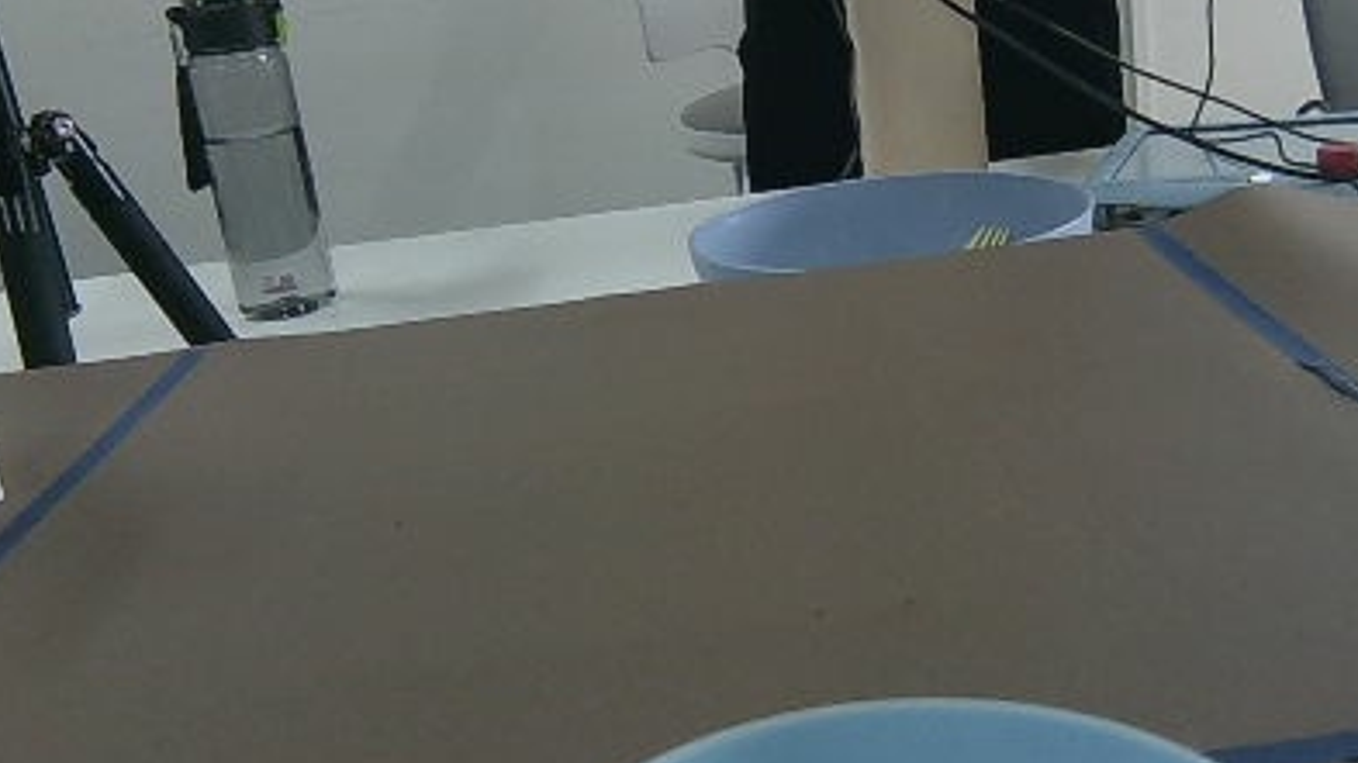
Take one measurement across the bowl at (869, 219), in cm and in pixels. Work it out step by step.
Real span ≈ 19.6 cm
Edge pixels: (694, 243), (1091, 192)
Apparent span = √((1091 − 694)² + (243 − 192)²) = 400 px
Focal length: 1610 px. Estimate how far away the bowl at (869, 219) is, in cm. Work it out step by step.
Depth = focal length × real span / apparent span = 1610 × 19.6 / 400 = 78.9 cm
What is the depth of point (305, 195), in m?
1.12
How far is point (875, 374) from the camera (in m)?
0.54
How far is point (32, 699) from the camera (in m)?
0.38
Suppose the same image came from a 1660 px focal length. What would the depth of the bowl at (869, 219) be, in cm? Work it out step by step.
Depth = focal length × real span / apparent span = 1660 × 19.6 / 400 = 81.3 cm
